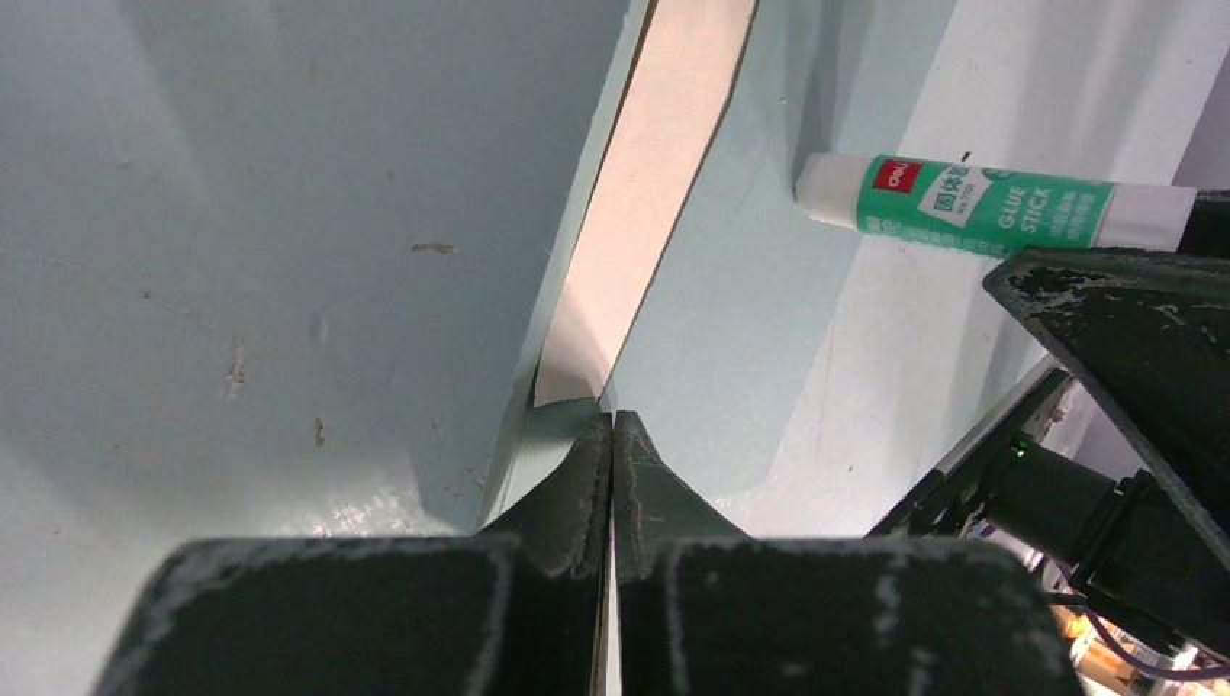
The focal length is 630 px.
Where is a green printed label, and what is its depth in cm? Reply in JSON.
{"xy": [955, 206], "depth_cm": 14.0}
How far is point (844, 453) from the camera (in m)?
0.26
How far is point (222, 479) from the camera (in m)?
0.10
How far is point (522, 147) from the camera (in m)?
0.11
